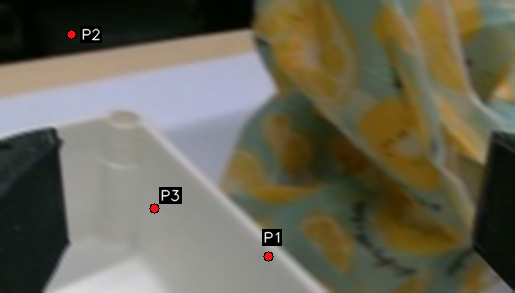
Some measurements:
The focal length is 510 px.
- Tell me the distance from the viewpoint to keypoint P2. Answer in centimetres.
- 103.0 cm
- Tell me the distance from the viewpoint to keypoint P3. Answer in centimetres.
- 26.8 cm
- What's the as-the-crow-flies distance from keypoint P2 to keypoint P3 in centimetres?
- 86.7 cm
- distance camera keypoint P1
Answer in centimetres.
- 20.5 cm
